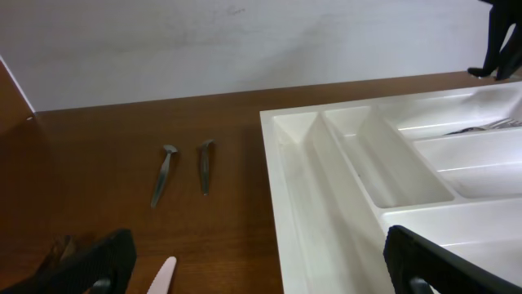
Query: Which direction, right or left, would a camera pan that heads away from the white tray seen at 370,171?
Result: left
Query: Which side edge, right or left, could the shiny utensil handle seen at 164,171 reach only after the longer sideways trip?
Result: right
